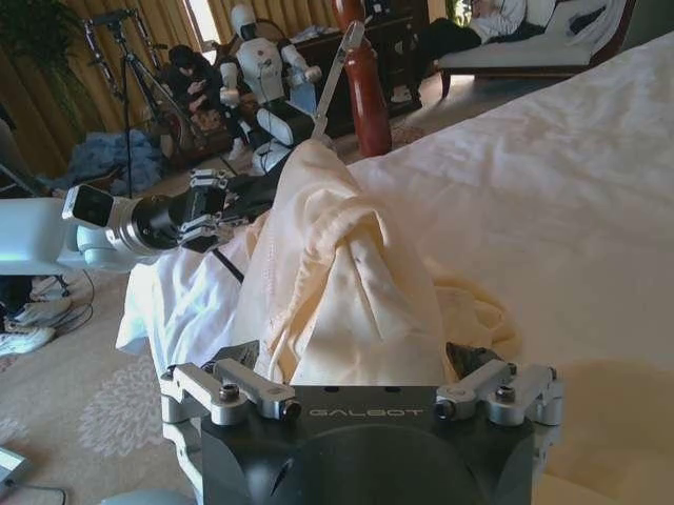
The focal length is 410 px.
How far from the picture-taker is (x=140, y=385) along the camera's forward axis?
139.6 centimetres

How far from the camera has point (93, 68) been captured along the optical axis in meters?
3.85

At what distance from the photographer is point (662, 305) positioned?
411mm

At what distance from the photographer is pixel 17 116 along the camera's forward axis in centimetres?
369.7

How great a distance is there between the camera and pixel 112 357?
1562 millimetres

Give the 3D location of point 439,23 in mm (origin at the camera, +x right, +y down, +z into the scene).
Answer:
(956, -2059, 3633)

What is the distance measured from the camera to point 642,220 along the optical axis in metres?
0.55

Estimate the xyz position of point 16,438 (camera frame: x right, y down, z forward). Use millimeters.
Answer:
(-1027, 598, 1330)

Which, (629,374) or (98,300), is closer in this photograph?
(629,374)

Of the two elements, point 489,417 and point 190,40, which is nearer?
point 489,417

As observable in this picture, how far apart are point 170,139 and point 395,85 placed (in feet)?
7.09

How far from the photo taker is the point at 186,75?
12.118ft

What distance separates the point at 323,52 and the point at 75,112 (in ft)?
8.23

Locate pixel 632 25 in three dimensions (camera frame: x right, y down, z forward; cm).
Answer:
(183.6, -140.4, 250.2)

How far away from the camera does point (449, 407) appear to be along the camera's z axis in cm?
11.7

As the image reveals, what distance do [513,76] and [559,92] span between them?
2.68 meters

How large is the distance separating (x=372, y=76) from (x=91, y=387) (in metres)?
1.40

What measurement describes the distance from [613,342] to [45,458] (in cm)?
151.0

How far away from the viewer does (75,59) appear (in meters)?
3.76

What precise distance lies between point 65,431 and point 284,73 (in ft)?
8.35

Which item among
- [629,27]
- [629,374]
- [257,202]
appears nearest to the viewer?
[629,374]

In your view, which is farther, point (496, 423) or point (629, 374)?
point (629, 374)

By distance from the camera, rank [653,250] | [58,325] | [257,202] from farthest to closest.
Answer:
1. [58,325]
2. [653,250]
3. [257,202]
